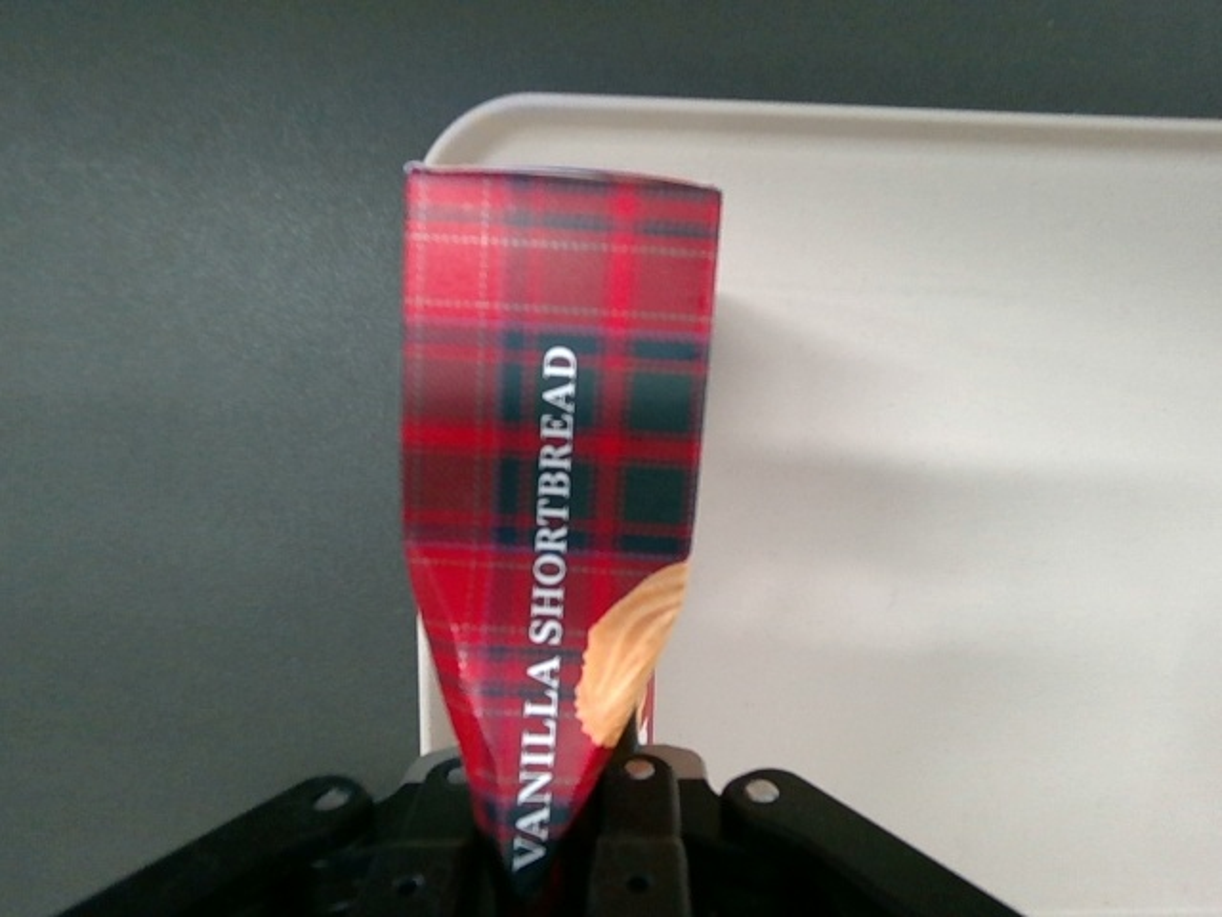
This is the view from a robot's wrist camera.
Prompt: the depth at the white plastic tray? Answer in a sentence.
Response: The white plastic tray is at a depth of 23.4 cm.

